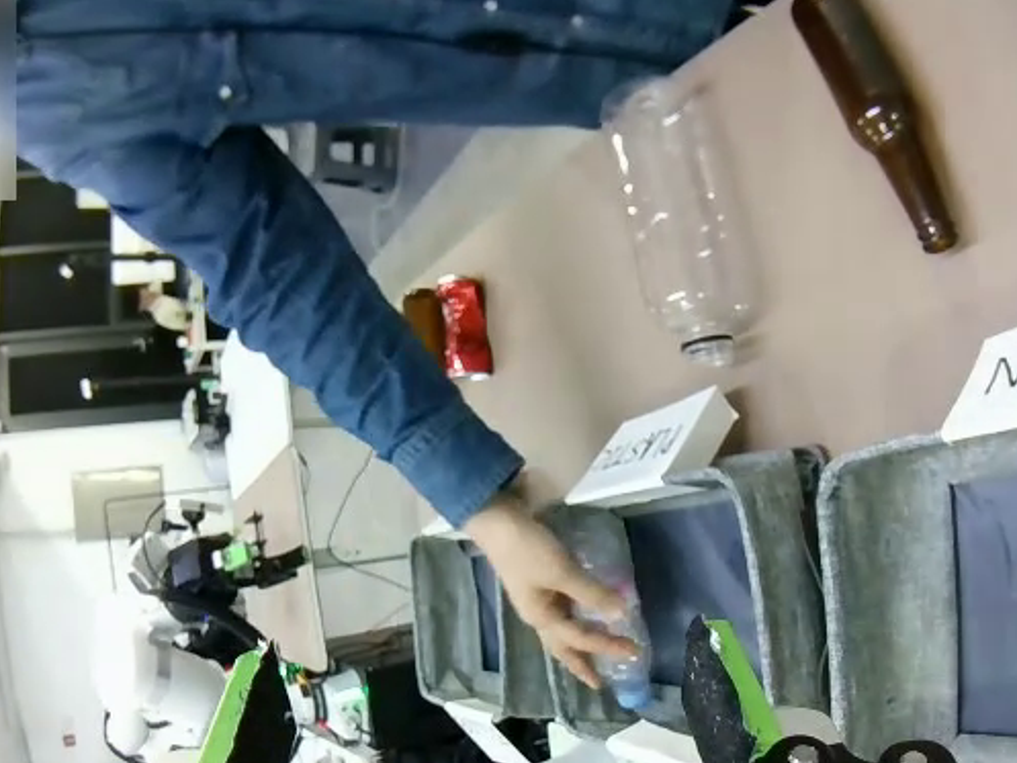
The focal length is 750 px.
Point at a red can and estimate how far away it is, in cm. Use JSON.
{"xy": [461, 293], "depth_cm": 90.7}
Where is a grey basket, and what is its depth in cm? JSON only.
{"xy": [893, 532], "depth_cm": 40.0}
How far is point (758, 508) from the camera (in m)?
0.445
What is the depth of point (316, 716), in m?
2.061
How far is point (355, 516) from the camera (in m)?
2.381
